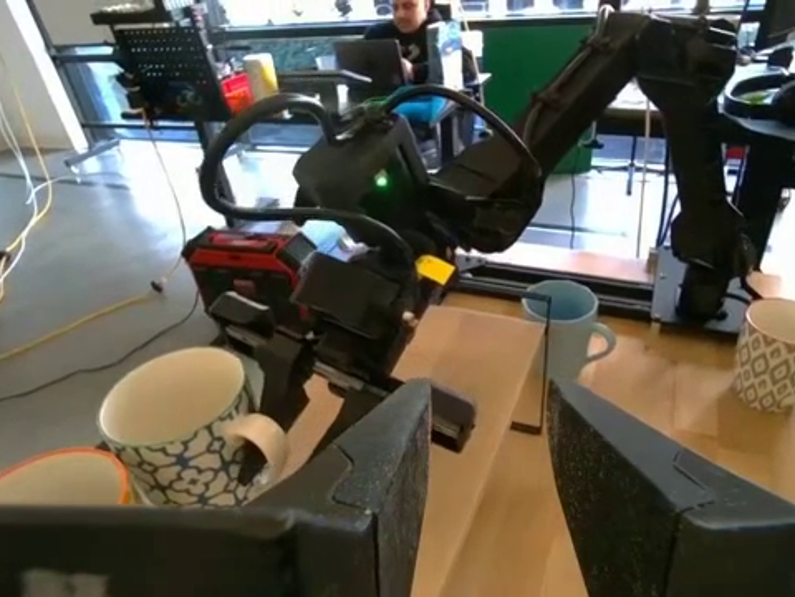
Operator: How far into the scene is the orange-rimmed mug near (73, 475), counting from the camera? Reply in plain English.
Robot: The image puts the orange-rimmed mug near (73, 475) at a depth of 0.276 m.
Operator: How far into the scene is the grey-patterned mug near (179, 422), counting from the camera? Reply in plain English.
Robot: The image puts the grey-patterned mug near (179, 422) at a depth of 0.300 m.
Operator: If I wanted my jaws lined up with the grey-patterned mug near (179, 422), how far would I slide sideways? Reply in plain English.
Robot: The lateral move that lines the hand up with the grey-patterned mug near (179, 422) is 0.156 m to the left.
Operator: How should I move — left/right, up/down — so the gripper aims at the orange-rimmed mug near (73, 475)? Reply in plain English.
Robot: Before approaching the orange-rimmed mug near (73, 475), the arm must first move 0.200 m to the left and 0.122 m down.
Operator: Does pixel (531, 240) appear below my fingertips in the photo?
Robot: No.
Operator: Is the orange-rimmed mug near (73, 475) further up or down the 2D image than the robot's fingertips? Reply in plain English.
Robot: In the 2D image, the orange-rimmed mug near (73, 475) appears further down.
